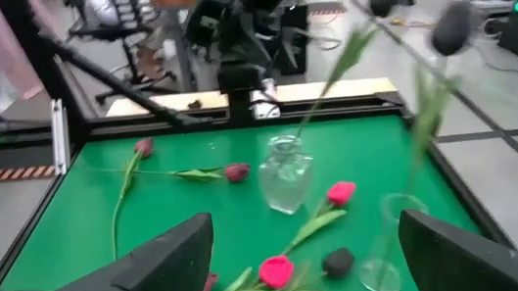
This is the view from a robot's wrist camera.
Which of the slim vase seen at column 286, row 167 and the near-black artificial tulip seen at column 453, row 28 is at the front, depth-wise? near-black artificial tulip
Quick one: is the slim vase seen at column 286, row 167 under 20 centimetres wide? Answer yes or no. yes
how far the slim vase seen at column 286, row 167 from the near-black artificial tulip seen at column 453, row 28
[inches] 10.4
